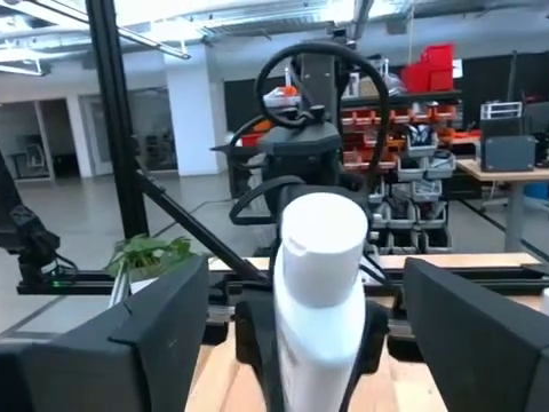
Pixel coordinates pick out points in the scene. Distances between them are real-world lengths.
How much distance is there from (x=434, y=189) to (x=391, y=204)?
0.923ft

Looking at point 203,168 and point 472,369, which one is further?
point 203,168

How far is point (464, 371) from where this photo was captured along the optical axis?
0.076 metres

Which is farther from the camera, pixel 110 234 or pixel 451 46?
pixel 110 234

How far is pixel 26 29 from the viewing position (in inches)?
184.67

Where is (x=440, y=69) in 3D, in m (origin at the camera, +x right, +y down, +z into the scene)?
(0.952, -0.782, 2.126)

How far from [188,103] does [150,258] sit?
508.5 cm

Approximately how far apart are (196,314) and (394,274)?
639mm

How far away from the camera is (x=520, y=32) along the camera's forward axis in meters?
4.594

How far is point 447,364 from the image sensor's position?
82 mm

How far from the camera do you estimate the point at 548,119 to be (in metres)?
2.313

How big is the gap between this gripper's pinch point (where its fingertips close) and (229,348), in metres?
0.458

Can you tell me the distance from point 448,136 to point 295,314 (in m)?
2.413

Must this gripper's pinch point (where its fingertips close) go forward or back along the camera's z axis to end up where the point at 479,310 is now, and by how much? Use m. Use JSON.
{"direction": "back", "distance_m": 0.037}

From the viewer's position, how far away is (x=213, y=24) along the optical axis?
5095mm

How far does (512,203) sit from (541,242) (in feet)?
2.858

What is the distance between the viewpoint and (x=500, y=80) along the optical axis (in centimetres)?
459.8

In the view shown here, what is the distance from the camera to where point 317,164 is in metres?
0.288

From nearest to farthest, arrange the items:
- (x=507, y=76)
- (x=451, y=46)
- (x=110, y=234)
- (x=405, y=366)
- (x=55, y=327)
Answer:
(x=405, y=366) → (x=451, y=46) → (x=55, y=327) → (x=110, y=234) → (x=507, y=76)

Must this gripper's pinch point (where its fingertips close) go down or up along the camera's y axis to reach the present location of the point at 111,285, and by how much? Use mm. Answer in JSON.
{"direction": "down", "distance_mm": 140}

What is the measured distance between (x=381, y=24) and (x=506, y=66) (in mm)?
1629

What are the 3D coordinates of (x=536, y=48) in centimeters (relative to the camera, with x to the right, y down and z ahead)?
(324.2, -194.3, 458.4)

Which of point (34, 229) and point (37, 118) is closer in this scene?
point (34, 229)

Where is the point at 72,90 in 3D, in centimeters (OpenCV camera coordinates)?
(-285.0, -162.0, 517.9)

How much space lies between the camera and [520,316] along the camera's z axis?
0.069 m

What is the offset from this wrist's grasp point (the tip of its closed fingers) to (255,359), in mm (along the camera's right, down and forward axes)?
(-21, 76, 119)

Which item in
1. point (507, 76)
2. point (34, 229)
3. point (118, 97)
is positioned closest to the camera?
point (118, 97)
